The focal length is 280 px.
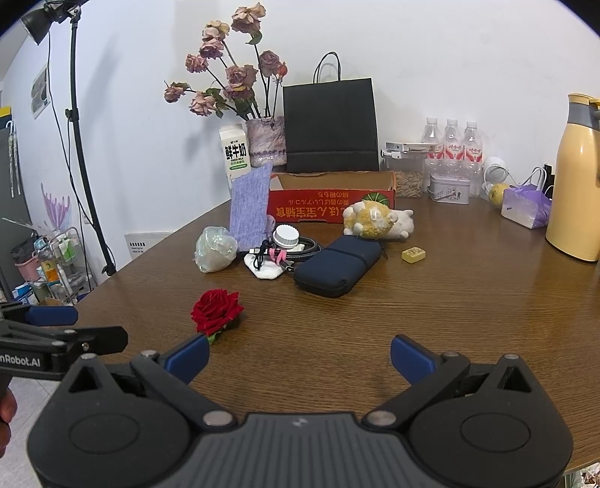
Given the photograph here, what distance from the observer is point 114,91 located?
0.854 metres

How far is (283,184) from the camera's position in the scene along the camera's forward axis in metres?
0.762

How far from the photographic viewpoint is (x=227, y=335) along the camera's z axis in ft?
0.909

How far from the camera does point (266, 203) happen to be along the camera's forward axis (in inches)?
15.82

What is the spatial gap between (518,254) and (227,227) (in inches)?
22.86

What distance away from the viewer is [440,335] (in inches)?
9.58

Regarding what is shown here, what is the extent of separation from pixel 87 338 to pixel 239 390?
0.422 ft

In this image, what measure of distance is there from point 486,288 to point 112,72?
1.527 metres

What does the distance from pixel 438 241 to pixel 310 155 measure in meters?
0.439

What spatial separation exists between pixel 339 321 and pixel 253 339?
0.292 ft

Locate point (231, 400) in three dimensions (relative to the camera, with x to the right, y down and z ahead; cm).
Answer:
(-5.7, 10.5, 20.3)

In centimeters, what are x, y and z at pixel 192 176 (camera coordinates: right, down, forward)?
(-41.6, -36.1, 96.9)

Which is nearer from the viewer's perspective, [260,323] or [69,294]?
[260,323]

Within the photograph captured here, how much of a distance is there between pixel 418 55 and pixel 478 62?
0.189 metres

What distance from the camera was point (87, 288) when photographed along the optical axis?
1.468 m

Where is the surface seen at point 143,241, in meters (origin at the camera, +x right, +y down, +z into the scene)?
(-0.771, -0.142, 1.200)

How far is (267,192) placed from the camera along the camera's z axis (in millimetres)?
404

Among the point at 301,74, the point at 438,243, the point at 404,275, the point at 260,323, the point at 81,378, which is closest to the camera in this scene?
the point at 81,378

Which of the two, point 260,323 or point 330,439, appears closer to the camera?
point 330,439

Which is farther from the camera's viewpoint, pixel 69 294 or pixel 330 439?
pixel 69 294

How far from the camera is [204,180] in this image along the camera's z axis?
3.171 ft

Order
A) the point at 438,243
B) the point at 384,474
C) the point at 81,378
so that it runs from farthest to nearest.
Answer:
the point at 438,243, the point at 81,378, the point at 384,474

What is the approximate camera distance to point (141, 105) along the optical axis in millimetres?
868
